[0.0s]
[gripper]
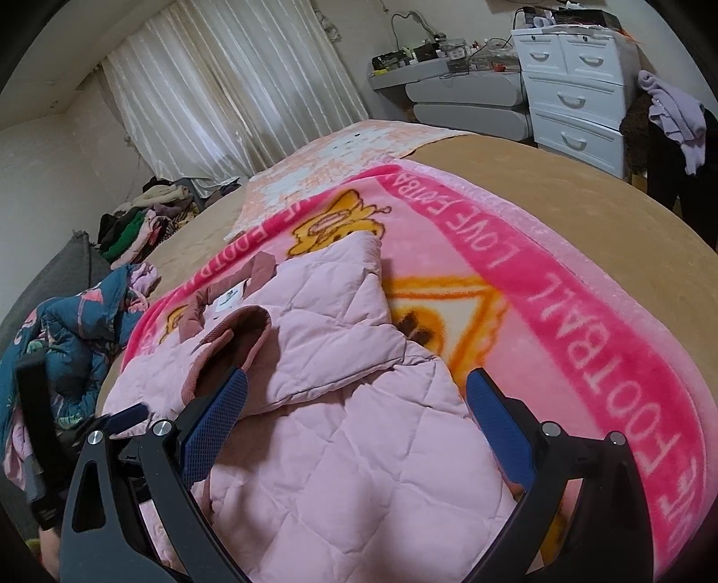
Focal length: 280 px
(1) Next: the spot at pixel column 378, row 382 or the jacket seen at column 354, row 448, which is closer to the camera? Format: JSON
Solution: {"result": "jacket seen at column 354, row 448"}
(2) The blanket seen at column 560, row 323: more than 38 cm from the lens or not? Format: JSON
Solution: {"result": false}
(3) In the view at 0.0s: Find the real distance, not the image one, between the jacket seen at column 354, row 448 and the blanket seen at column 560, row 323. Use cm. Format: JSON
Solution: {"result_cm": 21.6}
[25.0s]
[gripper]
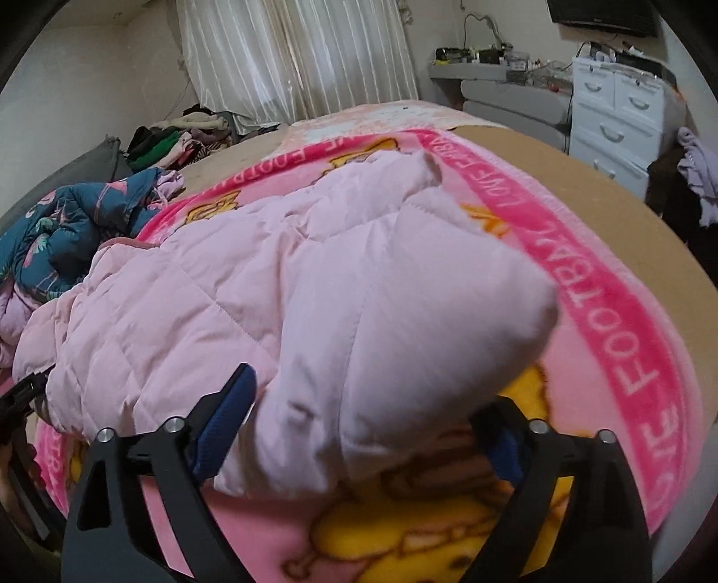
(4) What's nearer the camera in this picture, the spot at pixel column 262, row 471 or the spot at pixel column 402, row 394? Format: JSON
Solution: {"result": "spot at pixel column 402, row 394"}
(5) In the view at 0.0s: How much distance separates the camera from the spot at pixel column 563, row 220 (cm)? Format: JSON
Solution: {"result_cm": 28.9}
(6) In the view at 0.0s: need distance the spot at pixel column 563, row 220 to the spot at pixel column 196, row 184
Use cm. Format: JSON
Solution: {"result_cm": 280.4}
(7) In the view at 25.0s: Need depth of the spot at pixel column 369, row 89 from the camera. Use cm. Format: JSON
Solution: {"result_cm": 214.8}
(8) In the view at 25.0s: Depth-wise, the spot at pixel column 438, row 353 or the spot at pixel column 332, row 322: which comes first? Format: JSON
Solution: {"result": "spot at pixel column 438, row 353"}
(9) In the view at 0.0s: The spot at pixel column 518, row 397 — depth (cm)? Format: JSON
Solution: {"result_cm": 18.6}
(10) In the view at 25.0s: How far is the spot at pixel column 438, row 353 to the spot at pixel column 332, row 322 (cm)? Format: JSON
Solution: {"result_cm": 4.4}
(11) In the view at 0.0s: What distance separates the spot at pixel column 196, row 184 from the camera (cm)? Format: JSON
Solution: {"result_cm": 218.3}
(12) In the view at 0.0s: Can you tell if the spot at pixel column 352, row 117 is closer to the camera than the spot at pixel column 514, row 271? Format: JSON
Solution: {"result": false}
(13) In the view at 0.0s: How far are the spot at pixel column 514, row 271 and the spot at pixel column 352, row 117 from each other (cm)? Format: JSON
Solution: {"result_cm": 267.0}
